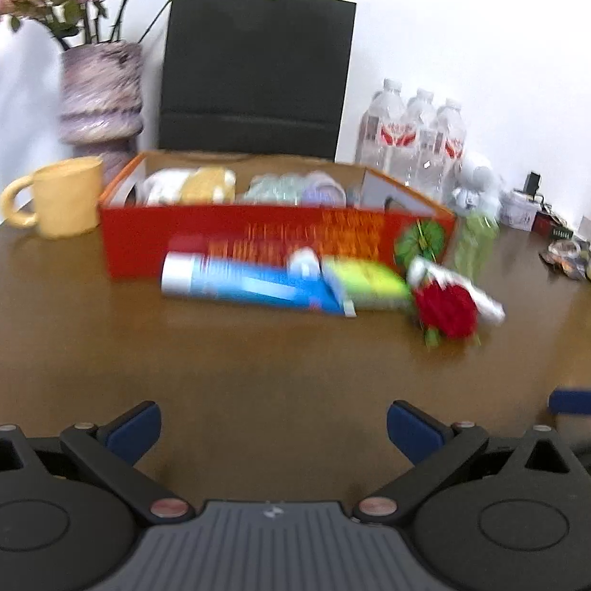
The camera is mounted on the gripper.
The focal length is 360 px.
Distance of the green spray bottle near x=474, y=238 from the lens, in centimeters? approximately 28.2 centimeters
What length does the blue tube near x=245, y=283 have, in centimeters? approximately 13.2 centimeters
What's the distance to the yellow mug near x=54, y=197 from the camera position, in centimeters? approximately 32.0 centimeters
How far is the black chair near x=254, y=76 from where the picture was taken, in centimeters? approximately 38.9 centimeters
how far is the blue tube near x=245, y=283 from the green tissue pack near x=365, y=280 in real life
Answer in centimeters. approximately 9.4 centimeters
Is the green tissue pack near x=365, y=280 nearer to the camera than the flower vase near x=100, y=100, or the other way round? the green tissue pack
